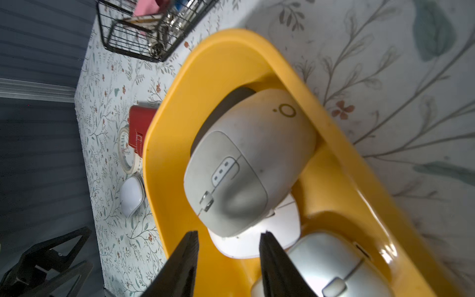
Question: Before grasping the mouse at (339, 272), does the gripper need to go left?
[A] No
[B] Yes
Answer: A

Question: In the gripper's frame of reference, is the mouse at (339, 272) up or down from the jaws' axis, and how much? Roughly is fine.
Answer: down 2 cm

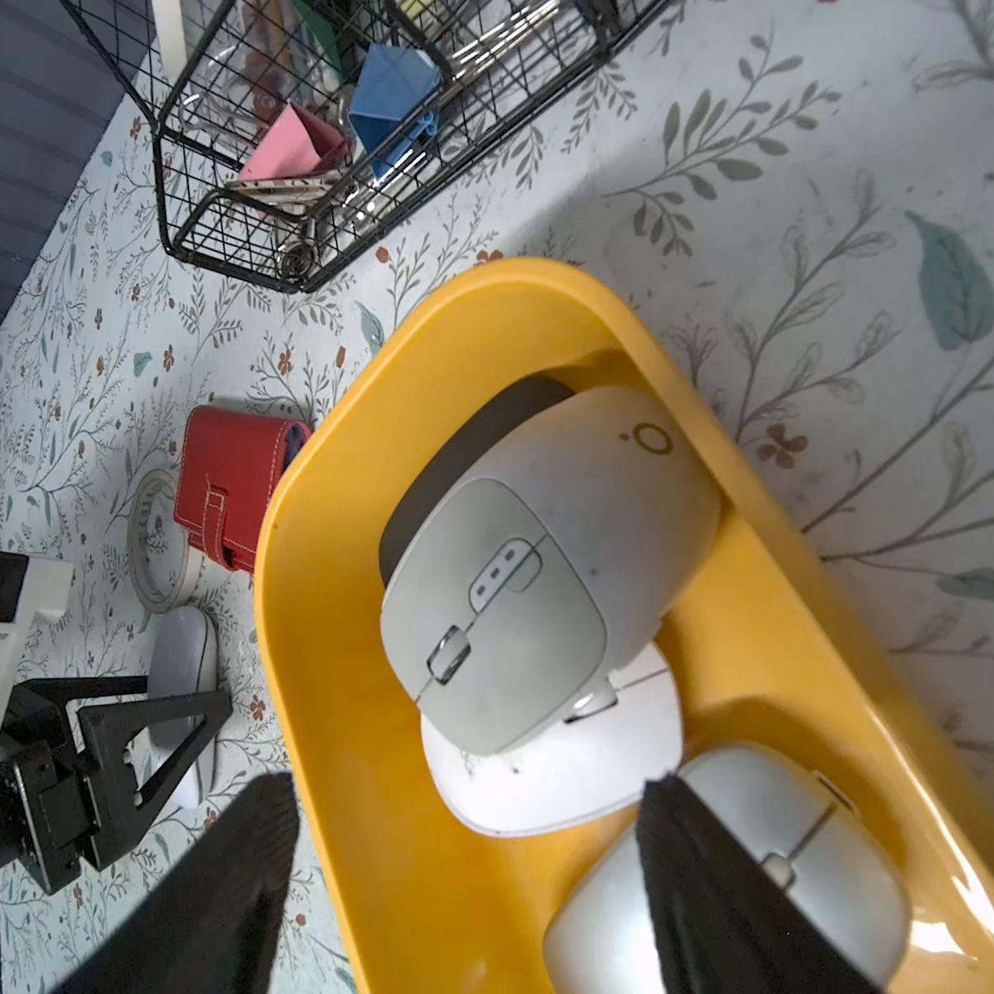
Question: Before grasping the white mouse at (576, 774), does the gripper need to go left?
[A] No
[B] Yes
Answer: A

